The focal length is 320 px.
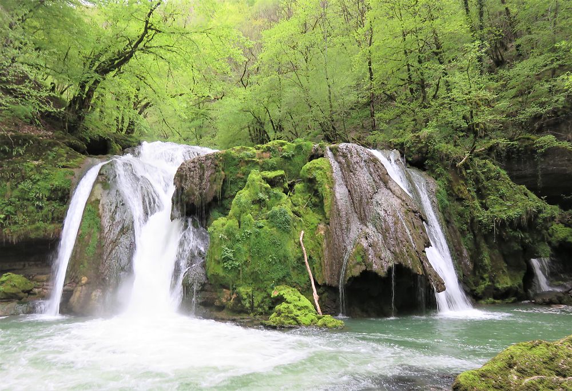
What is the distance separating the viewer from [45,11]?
30.8 feet

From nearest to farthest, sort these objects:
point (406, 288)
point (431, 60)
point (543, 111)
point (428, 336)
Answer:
point (428, 336) < point (406, 288) < point (543, 111) < point (431, 60)

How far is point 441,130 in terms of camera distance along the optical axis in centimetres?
1253

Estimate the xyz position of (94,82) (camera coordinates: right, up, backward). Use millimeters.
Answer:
(-6830, 4053, -11406)

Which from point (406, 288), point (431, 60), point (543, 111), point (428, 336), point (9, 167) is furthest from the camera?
point (431, 60)

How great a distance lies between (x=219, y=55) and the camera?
12.6 meters

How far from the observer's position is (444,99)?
12.1 meters

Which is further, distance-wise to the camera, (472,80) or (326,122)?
(326,122)

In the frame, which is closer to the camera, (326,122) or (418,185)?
(418,185)

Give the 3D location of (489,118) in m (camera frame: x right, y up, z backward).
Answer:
(7.01, 2.64, -10.98)

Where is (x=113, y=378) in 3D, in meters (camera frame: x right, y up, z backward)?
(-2.19, -2.32, -4.05)

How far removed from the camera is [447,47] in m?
14.1

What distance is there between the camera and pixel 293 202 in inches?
350

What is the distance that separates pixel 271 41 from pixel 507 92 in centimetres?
1107

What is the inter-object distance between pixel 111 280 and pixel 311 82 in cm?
1193

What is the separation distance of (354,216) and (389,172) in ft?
10.1

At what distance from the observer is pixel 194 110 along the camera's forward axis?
20.1 meters

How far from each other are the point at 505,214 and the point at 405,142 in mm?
4050

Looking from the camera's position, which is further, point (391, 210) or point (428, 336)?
point (391, 210)

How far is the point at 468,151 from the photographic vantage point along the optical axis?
11.4 m

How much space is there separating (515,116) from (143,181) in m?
14.9

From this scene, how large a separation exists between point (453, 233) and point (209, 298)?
25.3 ft

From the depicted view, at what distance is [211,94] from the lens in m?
16.2
